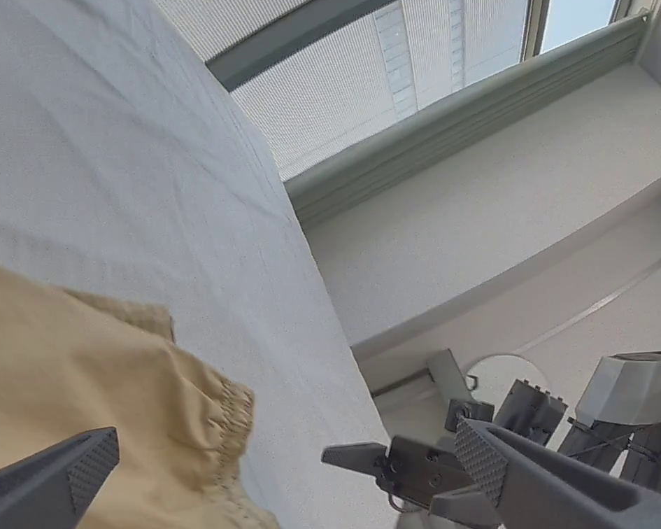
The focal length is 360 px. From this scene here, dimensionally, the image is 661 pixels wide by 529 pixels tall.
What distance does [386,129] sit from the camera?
1813mm

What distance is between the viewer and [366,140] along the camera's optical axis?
5.948ft

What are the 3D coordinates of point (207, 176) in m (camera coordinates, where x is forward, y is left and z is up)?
(0.615, 0.220, 0.159)

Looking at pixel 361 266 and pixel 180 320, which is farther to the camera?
pixel 361 266

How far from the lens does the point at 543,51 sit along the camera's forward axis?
1.895m

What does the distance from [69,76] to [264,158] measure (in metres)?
1.003

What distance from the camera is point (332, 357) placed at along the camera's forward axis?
884 millimetres

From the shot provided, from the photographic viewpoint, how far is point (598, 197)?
1872 millimetres

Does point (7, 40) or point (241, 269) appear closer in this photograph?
point (7, 40)

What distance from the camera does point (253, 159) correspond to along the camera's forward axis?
43.35 inches

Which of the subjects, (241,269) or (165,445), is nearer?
(165,445)

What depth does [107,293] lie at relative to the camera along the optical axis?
261mm

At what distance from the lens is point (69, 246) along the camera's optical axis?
23.9cm

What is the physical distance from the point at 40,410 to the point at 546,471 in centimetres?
20.3

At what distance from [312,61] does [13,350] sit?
1.526m

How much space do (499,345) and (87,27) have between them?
2765 mm

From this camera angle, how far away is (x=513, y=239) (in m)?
1.958

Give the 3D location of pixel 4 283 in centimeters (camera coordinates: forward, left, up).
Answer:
(14.2, 16.7, -1.1)

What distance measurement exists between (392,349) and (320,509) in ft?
7.260

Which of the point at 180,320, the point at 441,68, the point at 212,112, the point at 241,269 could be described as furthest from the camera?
the point at 441,68

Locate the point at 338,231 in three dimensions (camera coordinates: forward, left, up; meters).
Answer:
(2.185, -0.048, 0.196)

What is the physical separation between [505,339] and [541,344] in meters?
0.272

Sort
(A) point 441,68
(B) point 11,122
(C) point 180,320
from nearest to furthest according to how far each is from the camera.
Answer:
(B) point 11,122 → (C) point 180,320 → (A) point 441,68
